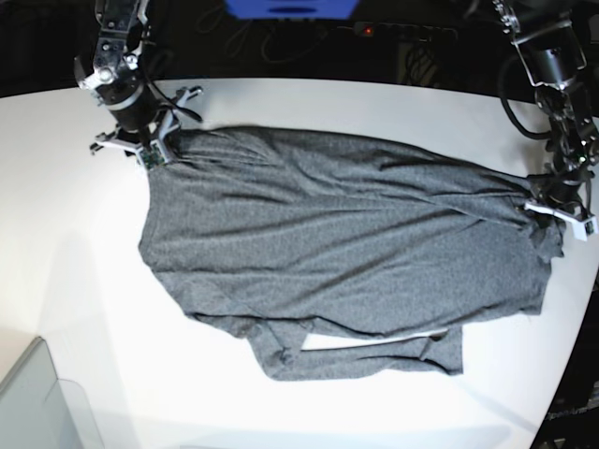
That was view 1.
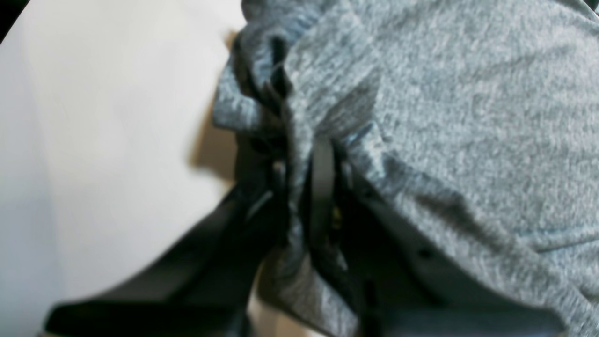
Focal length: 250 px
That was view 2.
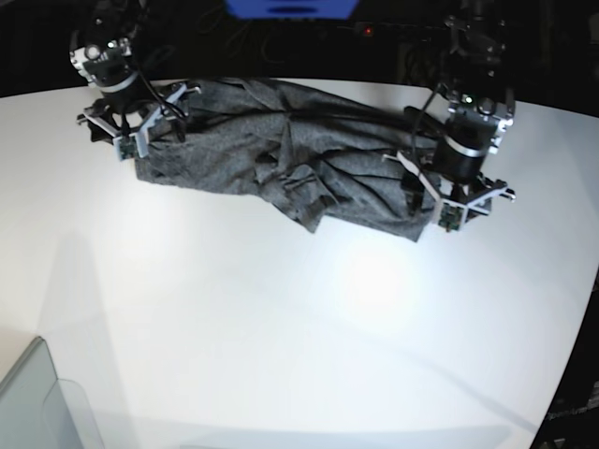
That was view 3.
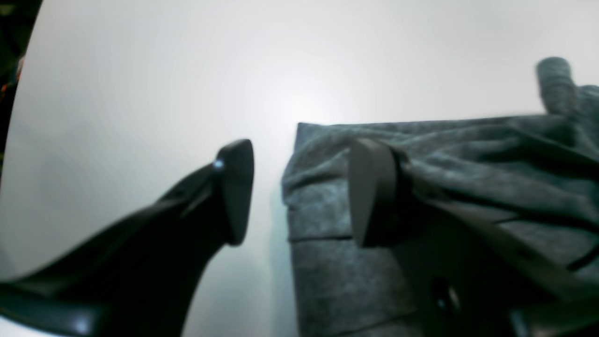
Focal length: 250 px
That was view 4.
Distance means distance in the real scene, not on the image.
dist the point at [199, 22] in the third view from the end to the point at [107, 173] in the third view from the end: 8.1 cm.
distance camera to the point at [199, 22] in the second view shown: 12.1 cm.
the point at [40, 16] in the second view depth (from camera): 11.5 cm.
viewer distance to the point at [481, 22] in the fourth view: 21.0 cm.
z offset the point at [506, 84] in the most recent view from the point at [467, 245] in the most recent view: 13.0 cm.
